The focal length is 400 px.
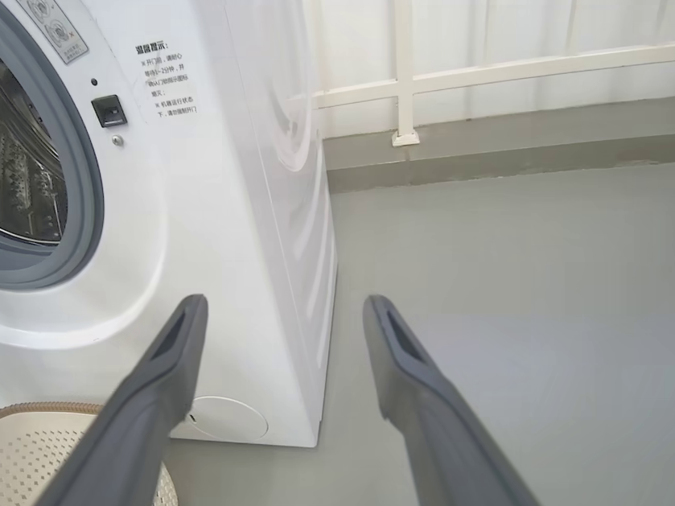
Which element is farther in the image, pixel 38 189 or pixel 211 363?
pixel 38 189

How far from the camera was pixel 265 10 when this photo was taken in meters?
0.32

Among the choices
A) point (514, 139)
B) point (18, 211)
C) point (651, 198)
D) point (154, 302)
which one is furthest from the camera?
point (514, 139)

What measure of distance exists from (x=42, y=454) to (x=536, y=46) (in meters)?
1.21

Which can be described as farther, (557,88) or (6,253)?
(557,88)

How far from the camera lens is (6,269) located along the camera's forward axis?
1.212 feet

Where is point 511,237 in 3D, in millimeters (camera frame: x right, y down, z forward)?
(326, -29, 808)

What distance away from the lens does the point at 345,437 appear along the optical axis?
1.695 ft

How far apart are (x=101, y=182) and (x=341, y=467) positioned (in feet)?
1.37

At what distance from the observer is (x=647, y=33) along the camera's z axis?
0.93 meters

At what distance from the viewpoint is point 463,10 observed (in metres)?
0.89

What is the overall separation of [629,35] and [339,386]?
3.237 feet

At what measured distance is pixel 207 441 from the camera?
20.65 inches

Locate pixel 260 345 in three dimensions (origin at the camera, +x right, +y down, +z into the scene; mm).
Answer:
(-74, 89, 374)

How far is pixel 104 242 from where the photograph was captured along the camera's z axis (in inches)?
13.24

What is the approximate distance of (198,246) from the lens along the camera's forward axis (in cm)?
30.7

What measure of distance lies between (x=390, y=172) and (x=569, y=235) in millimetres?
398

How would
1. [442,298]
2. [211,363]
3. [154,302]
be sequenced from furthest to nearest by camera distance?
[442,298]
[211,363]
[154,302]

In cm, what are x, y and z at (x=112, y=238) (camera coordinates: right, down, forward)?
(-20.4, -1.3, 33.2)

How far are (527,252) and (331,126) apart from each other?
0.59 m

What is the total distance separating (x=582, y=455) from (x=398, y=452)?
19.6 centimetres

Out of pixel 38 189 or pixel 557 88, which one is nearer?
pixel 38 189

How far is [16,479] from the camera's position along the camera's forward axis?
457 mm
